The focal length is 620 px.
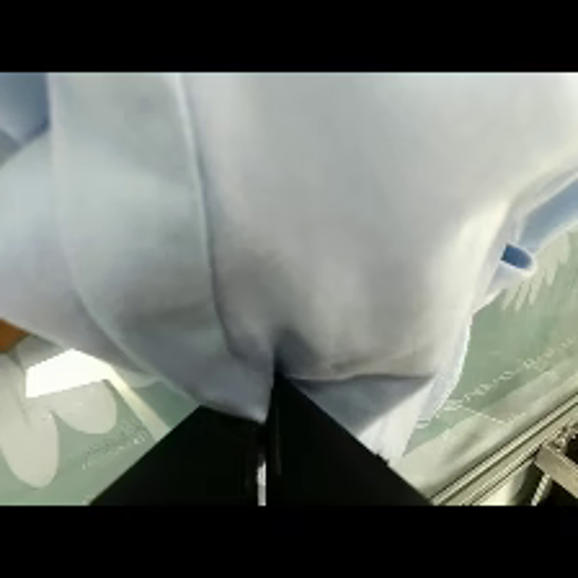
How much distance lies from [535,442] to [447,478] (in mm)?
122

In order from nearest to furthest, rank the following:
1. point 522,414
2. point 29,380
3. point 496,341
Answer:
point 29,380
point 496,341
point 522,414

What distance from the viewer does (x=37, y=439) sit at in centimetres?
16.6

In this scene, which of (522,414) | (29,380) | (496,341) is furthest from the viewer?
(522,414)

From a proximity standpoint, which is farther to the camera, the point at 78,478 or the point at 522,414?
the point at 522,414

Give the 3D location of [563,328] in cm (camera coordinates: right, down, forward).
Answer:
(21.4, 2.2, 45.0)

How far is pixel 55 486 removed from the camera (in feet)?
0.574

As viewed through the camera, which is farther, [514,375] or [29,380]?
[514,375]

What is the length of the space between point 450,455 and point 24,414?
298 millimetres

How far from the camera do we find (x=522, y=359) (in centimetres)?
41.4

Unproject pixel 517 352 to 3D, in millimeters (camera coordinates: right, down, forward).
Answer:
(161, 34, 401)

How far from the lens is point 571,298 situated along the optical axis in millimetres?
435

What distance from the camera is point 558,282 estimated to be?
40.3 centimetres

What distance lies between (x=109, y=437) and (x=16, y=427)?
0.031 metres

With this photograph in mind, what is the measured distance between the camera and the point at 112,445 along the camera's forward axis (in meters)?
0.185

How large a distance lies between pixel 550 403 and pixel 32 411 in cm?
45.1

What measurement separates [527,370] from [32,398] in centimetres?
36.3

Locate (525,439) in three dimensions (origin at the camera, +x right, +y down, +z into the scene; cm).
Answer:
(19.8, 10.9, 48.0)

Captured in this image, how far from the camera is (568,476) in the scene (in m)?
0.474

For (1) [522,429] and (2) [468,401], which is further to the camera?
(1) [522,429]

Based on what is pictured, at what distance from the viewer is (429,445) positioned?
360 millimetres

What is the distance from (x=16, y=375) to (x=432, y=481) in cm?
30.1

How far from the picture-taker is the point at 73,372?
6.41 inches
